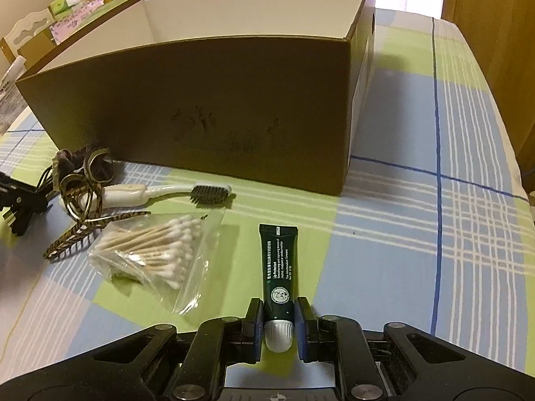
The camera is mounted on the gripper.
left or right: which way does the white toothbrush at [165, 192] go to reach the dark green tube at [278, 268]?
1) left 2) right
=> 2
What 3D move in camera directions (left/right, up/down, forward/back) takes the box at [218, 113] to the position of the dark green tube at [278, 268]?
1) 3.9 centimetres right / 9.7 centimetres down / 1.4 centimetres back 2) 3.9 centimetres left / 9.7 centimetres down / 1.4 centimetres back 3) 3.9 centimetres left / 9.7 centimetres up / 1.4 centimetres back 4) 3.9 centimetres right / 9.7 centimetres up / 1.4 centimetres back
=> 1
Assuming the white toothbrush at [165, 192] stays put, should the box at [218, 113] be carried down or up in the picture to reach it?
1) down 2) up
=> 1
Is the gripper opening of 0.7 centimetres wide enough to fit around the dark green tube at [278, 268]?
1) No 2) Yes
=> 1
